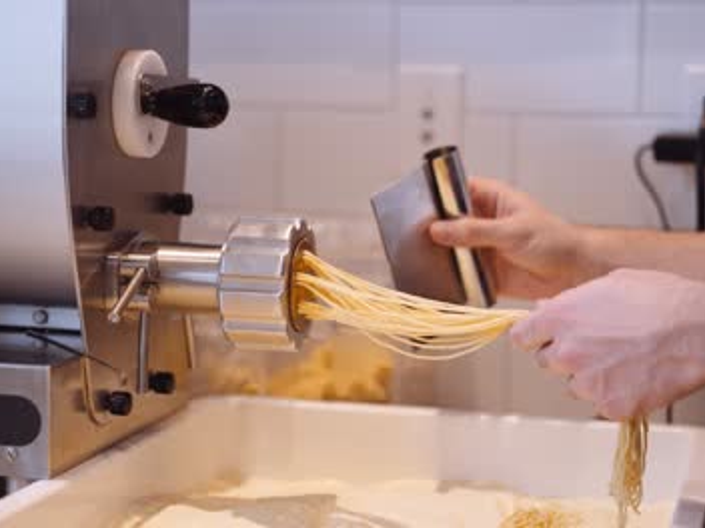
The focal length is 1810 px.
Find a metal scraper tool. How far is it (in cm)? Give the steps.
Location: (415, 239)
Endpoints: (415, 171), (447, 301)
Apparent size = sqrt((447 - 415)**2 + (301 - 171)**2) = 134 px
Real size ~ 11.5 cm
Depth = focal length * real size / apparent size = 1810 * 11.5 / 134 = 155.3 cm
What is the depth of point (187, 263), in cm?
137.5
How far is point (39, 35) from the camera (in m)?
1.281
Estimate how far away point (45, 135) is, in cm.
129.2
